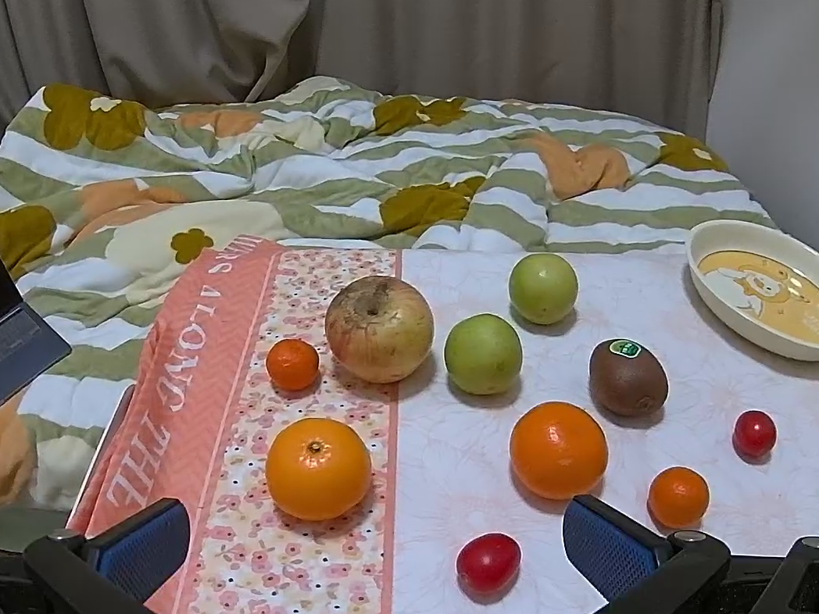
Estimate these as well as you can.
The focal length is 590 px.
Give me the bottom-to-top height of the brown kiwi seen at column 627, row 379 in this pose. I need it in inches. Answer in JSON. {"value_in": 1.6}
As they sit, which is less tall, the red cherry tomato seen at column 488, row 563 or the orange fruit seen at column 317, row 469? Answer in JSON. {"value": "red cherry tomato"}
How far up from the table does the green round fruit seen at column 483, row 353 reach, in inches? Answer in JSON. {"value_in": 1.9}
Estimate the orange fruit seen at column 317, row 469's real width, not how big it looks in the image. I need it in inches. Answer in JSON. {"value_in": 2.2}
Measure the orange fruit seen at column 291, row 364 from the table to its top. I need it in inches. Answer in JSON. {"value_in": 1.1}
